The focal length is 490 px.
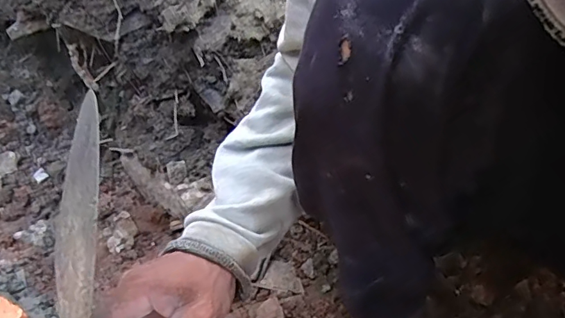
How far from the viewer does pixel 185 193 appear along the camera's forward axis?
1.950ft

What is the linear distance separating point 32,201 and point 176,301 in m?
0.46

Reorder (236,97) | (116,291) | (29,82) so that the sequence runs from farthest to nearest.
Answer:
(29,82) > (236,97) > (116,291)

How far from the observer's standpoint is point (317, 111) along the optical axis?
241 millimetres

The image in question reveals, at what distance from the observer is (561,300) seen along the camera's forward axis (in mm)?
635

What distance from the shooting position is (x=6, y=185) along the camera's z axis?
2.317ft

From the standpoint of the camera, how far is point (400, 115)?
219mm

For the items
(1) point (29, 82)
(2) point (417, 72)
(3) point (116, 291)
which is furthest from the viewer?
(1) point (29, 82)

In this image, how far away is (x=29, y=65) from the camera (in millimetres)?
759

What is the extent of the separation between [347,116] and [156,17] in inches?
16.38

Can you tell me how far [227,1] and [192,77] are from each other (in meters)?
0.10

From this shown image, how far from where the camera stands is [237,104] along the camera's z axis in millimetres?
590

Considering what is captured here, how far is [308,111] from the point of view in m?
0.24

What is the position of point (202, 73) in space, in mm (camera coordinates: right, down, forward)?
(-97, -99, 588)

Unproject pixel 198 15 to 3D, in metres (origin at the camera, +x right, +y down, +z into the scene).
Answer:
(-0.096, -0.155, 0.557)

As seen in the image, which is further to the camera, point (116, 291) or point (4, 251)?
point (4, 251)

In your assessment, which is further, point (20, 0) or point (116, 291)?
point (20, 0)

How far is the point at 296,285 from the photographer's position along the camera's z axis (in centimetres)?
62.2

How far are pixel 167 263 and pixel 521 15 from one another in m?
0.26

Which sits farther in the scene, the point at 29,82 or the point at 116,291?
the point at 29,82

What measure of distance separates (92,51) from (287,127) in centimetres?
34.9

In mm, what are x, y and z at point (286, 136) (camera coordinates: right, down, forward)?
(1, -17, 411)

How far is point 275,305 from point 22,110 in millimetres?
524
